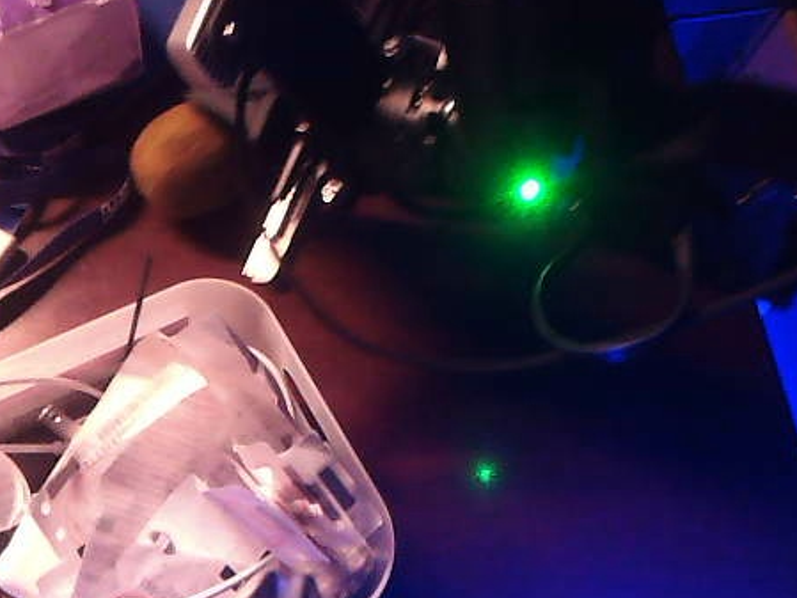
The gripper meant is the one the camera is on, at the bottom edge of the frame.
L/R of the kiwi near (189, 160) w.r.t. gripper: left
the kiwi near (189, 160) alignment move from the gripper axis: 3.4 inches to the left; 3.0 inches down
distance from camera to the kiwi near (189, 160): 16.5 inches
